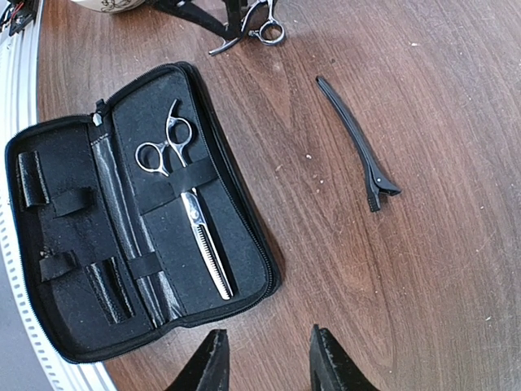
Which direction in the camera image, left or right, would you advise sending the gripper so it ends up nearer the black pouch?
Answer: left
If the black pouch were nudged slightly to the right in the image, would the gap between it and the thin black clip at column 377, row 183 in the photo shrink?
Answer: yes
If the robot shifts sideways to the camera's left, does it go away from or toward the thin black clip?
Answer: away from
